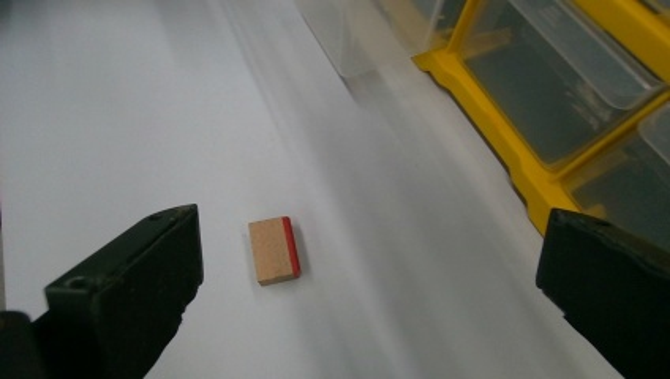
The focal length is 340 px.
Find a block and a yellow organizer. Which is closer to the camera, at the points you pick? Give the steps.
Block: at (274, 251), depth: about 19.7 cm
Yellow organizer: at (506, 149), depth: about 23.3 cm
Depths: 19.7 < 23.3
Answer: block
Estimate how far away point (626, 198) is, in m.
0.181
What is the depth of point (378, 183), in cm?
23.6
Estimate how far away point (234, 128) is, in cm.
24.9
